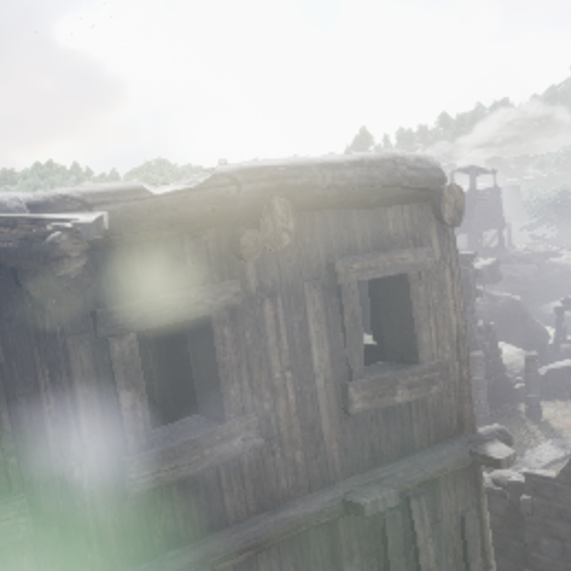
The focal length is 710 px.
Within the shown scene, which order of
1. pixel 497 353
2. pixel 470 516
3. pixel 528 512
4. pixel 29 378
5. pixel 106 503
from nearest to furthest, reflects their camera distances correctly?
pixel 29 378 < pixel 106 503 < pixel 470 516 < pixel 528 512 < pixel 497 353

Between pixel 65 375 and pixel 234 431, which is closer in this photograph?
pixel 65 375

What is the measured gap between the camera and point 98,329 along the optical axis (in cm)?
501

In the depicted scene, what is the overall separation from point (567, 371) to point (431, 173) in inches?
1388

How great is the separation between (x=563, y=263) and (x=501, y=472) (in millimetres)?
54423

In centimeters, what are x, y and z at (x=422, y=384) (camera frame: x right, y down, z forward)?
(126, 99, 729)

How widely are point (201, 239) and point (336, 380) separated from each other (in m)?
1.90

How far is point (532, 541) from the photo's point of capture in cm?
1388

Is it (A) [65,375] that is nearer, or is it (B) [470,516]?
(A) [65,375]

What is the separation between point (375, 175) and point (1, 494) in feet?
14.5

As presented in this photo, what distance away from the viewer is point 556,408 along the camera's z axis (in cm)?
3536

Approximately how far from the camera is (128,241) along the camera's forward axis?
527 centimetres

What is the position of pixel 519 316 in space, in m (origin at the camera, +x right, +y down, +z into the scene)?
(13.73, 2.17, 47.86)

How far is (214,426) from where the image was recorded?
18.6 ft

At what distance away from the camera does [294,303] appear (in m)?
6.33

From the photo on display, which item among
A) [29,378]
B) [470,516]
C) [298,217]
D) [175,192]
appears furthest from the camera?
[470,516]

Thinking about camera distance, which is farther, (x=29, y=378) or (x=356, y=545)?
(x=356, y=545)

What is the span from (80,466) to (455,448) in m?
4.17

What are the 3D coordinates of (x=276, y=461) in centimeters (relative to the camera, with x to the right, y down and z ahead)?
(-11, 154, 613)

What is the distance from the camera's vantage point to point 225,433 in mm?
5703

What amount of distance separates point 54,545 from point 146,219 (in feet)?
8.26

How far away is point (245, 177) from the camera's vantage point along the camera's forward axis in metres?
6.00

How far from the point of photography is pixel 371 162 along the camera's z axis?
7.05 m
